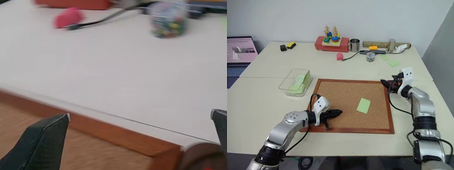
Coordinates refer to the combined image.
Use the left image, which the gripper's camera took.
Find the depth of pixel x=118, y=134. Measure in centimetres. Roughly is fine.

19 centimetres

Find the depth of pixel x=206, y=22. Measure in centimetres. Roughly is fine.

37 centimetres

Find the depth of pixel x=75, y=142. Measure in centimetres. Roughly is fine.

19 centimetres

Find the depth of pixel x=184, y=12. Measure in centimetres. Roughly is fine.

33 centimetres

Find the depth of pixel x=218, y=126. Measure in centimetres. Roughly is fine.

9 centimetres

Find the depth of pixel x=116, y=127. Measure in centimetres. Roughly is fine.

19 centimetres

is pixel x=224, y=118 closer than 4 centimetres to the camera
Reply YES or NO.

NO

